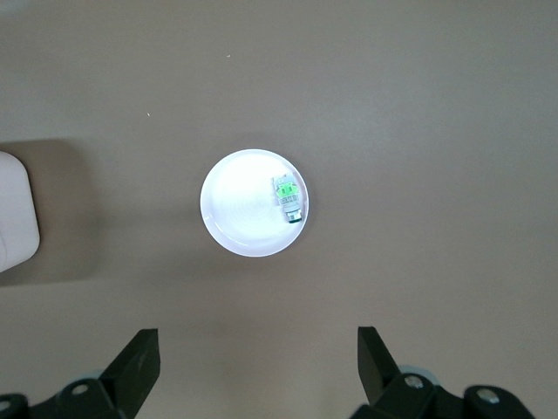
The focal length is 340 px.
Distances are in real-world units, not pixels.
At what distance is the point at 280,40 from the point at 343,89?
13.1cm

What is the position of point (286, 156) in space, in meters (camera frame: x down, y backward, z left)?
(-0.092, -0.577, -0.009)

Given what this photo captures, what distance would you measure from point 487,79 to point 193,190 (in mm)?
527

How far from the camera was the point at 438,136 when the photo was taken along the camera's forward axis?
1.857ft

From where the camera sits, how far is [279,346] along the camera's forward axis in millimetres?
626

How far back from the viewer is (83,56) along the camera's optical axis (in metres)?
0.561

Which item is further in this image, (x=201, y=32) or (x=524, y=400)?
(x=524, y=400)

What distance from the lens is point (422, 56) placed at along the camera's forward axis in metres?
0.548

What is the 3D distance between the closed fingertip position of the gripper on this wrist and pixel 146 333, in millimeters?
52

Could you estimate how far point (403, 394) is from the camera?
0.098 m

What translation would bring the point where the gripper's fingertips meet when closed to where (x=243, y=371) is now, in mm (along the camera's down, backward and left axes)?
(244, -472, 60)

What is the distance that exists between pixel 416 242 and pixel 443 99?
0.244 meters

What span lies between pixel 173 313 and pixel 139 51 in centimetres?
46.2

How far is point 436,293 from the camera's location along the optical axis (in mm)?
605

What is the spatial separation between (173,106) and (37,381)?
23.11 inches

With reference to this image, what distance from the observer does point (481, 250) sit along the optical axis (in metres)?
0.591

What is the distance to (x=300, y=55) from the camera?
1.814ft

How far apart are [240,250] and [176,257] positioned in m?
0.119

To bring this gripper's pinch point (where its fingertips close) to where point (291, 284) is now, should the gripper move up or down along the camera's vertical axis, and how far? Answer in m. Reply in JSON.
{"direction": "down", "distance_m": 0.072}

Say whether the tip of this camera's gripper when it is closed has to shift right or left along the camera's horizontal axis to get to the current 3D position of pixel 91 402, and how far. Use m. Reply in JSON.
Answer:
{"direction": "left", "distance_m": 0.044}

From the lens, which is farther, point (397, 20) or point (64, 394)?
point (397, 20)

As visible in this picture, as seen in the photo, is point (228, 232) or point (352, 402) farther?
point (352, 402)

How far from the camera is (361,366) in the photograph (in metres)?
0.143

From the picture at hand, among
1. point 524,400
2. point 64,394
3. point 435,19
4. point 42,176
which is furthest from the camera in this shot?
point 524,400

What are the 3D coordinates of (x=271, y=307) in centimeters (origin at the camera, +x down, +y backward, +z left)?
(17.7, -61.6, 1.7)

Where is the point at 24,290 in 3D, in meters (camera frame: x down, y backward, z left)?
(0.148, -0.623, 0.477)

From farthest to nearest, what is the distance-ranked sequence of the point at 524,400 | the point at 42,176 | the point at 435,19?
the point at 524,400 > the point at 42,176 > the point at 435,19
